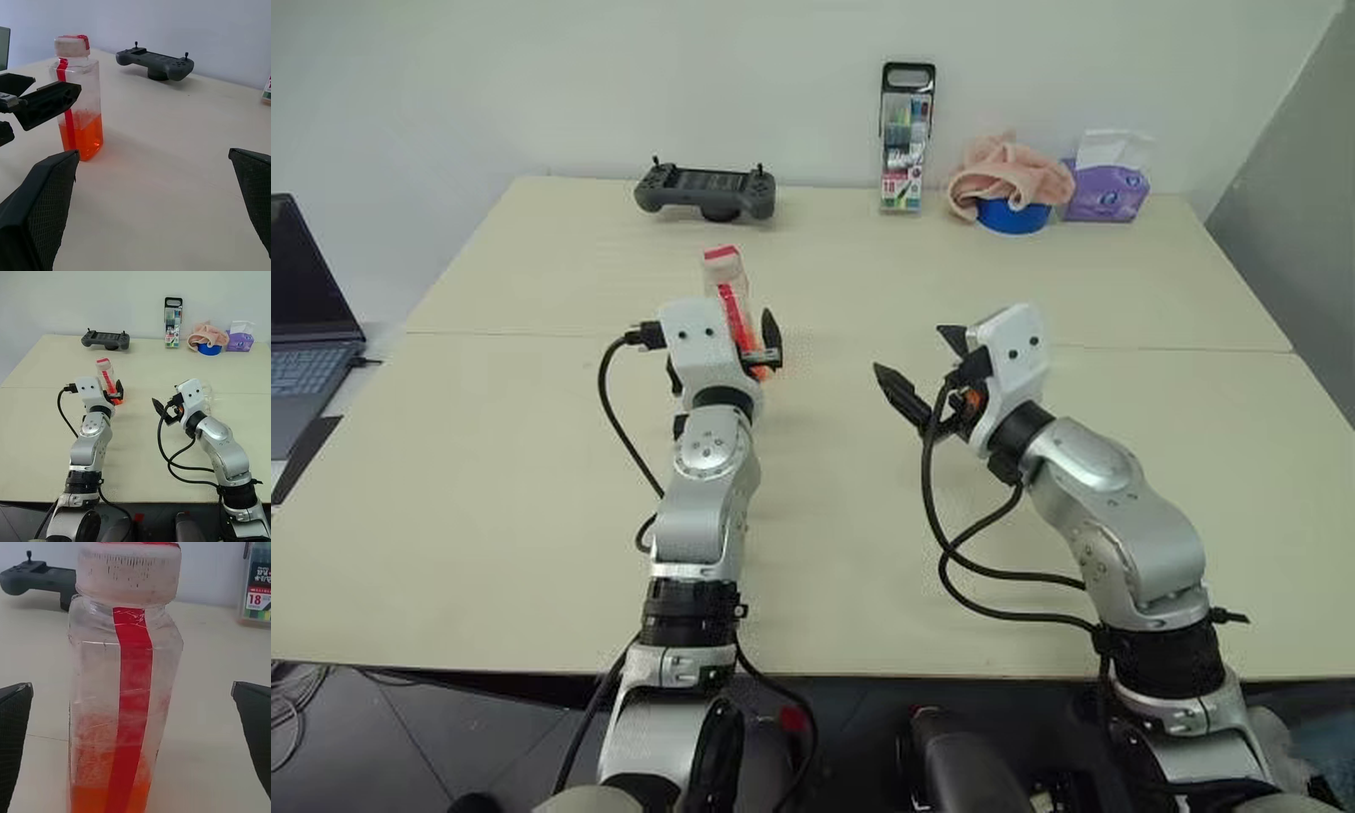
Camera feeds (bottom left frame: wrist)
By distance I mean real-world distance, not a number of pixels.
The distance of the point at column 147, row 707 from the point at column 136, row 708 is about 4 mm.
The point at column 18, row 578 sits 412 mm from the camera.
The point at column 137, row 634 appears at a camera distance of 102 mm.
